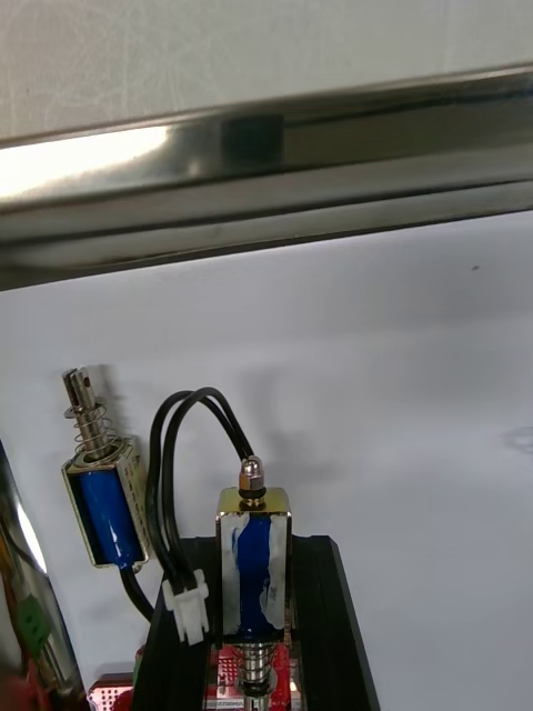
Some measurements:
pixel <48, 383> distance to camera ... 109 mm
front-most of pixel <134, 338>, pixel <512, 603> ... Pixel <134, 338>
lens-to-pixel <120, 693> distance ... 133 mm
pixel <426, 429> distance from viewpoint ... 116 mm
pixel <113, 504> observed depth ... 98 mm
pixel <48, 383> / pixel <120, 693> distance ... 101 mm
